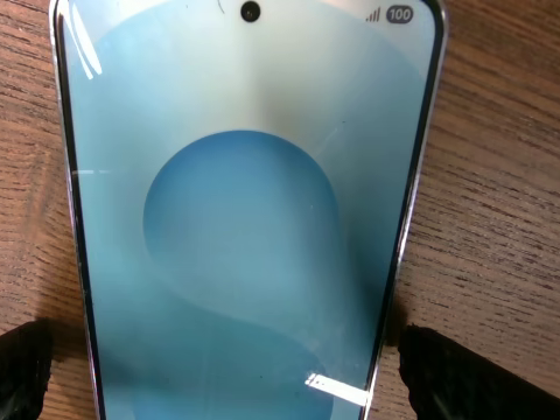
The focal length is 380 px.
Where do I need to move, side to side and up and down, to be pointing at the phone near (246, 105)? Answer in a sentence. -> To face the phone head-on, the hand should translate 0.1 in to the right and 2.3 in up.
